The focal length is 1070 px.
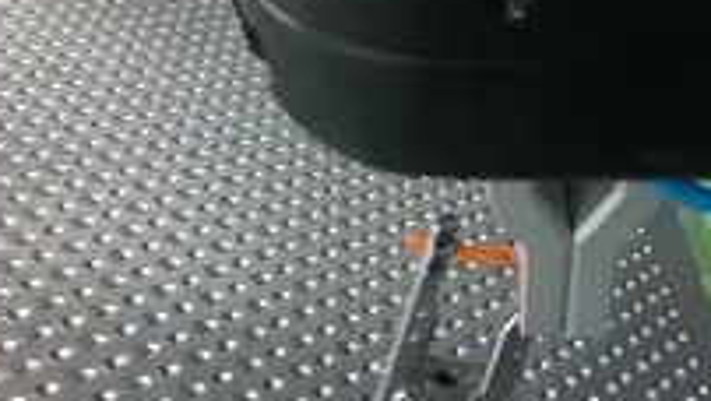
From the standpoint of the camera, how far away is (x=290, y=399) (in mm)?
425

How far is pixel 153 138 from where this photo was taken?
0.57 meters

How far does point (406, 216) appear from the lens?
0.56 m

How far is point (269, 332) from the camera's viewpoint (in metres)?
0.46

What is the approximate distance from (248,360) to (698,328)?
0.778ft

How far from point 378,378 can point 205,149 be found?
18.8 centimetres

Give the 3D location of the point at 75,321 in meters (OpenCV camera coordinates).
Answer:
(-0.110, 0.049, 0.441)

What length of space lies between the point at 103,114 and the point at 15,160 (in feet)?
0.22

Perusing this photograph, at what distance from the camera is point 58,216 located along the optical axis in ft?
1.63

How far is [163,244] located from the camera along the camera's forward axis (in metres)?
0.50

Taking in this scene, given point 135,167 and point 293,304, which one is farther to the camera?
point 135,167

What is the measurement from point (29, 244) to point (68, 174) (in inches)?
2.42

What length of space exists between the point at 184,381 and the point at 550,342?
171 mm

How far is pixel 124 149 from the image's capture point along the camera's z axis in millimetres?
560

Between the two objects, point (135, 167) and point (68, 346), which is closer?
point (68, 346)

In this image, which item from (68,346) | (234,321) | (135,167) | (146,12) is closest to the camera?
(68,346)

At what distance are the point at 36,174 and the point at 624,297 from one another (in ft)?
0.96

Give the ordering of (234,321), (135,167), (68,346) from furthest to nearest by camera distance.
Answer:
1. (135,167)
2. (234,321)
3. (68,346)

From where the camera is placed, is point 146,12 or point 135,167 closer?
point 135,167

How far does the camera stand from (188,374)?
0.42 metres

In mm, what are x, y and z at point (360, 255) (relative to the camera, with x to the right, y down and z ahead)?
(3, 27, 523)

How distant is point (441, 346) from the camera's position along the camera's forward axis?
0.47 m

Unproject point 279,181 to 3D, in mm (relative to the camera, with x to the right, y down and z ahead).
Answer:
(-39, -10, 566)
